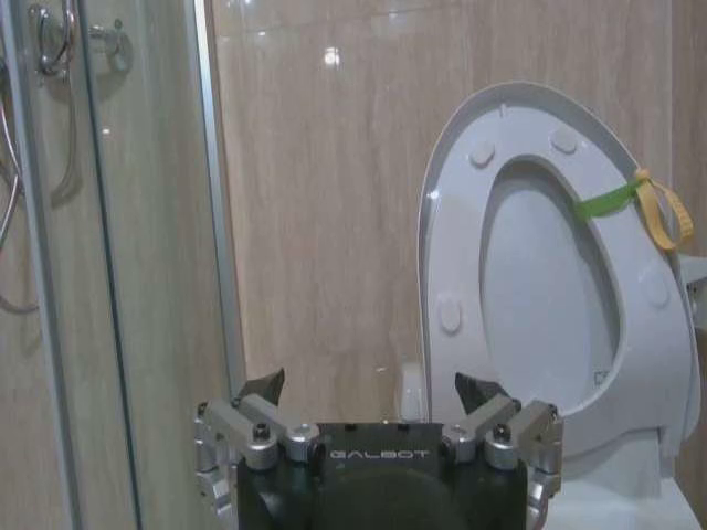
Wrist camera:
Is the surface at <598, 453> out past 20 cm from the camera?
yes
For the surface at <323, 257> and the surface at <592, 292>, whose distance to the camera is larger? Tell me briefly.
Farther: the surface at <323, 257>
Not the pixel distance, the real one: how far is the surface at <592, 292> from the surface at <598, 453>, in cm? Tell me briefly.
Roughly 18.5 cm.
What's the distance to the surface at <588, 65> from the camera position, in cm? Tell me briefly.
Close to 83.8 cm.
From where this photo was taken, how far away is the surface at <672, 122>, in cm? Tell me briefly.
Around 84.0 cm.
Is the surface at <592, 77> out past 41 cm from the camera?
yes
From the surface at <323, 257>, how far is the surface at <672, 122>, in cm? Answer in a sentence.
It comes to 86.3 cm.
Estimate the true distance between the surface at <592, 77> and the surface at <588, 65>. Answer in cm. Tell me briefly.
Somewhere around 2.4 cm.
